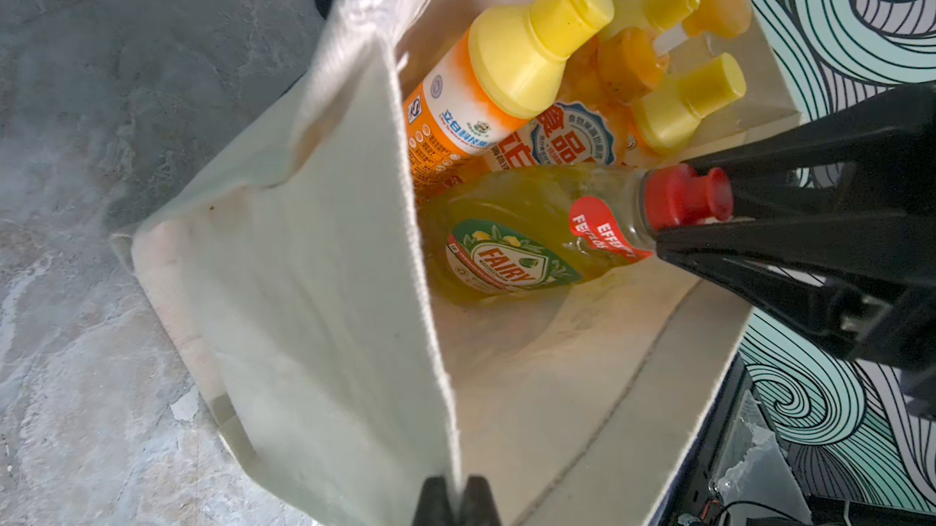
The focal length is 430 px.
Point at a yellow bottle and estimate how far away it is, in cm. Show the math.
Position in the image: (494, 81)
Opposite edges: (467, 31), (534, 117)
Size in the image = √((534 − 467)² + (117 − 31)²) = 109 px
Real size ≈ 5.2 cm
Depth = focal length × real size / size in the image = 430 × 5.2 / 109 = 20.5 cm
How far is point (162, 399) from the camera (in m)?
0.263
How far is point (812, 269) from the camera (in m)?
0.152
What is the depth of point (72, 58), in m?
0.277
